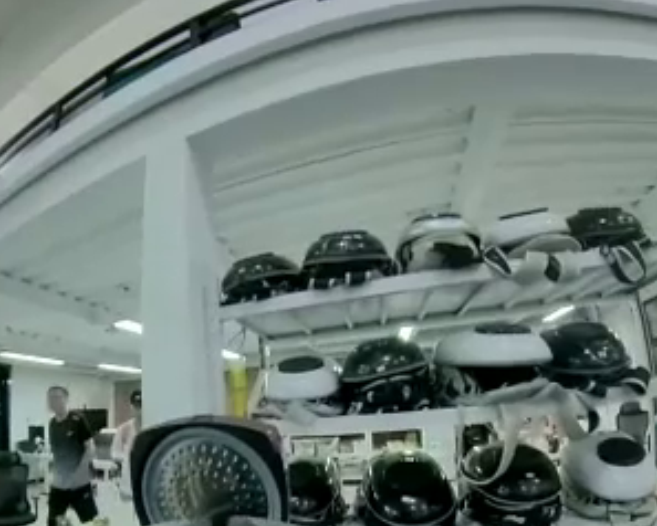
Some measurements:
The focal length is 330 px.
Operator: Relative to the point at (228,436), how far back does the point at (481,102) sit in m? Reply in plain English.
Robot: Relative to the point at (228,436), the point at (481,102) is further back by 1.17 m.
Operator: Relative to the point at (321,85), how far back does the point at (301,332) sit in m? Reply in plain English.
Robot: Relative to the point at (321,85), the point at (301,332) is further back by 0.33 m.
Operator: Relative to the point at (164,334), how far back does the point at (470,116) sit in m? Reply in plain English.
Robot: Relative to the point at (164,334), the point at (470,116) is further back by 0.93 m.
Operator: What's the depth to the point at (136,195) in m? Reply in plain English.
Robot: Along the camera's viewing axis, the point at (136,195) is 1.67 m out.
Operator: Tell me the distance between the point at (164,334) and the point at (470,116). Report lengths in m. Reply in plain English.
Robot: The point at (470,116) lies at a distance from the point at (164,334) of about 1.99 m.
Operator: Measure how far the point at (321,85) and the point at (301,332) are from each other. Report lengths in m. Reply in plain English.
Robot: As the crow flies, the point at (321,85) to the point at (301,332) is 1.13 m.
